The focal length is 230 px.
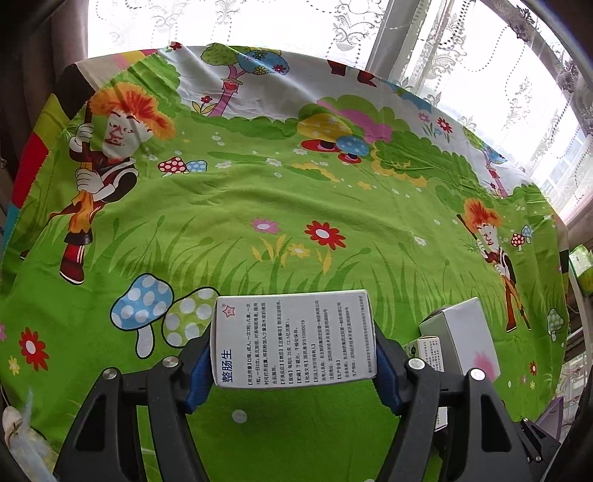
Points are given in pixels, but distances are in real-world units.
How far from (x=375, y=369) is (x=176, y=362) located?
0.257ft

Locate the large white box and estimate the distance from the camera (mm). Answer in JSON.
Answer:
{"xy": [463, 334], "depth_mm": 144}

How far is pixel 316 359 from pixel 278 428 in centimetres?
8.3

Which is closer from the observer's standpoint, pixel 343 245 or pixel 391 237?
pixel 343 245

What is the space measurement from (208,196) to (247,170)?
6.2 cm

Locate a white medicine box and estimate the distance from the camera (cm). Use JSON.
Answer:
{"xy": [293, 339], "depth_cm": 8.5}

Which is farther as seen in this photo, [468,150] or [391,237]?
[468,150]

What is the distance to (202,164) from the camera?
250 mm

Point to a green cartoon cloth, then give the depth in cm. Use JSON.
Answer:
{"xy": [259, 193], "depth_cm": 23.6}

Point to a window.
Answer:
(482, 56)

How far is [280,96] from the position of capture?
311mm

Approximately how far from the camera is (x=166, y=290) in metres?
0.152

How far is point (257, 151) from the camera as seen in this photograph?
0.286m

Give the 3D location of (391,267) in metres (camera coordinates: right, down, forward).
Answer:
(0.100, 0.012, 0.215)

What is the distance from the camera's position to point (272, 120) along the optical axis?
31.1 centimetres

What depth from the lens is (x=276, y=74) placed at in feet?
0.988

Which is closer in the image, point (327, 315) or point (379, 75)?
point (327, 315)

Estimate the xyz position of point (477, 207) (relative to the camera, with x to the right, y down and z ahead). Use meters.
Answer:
(0.356, -0.094, 0.327)

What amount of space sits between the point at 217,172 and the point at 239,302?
0.201m

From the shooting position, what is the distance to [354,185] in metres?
0.288

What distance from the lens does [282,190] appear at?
0.810ft
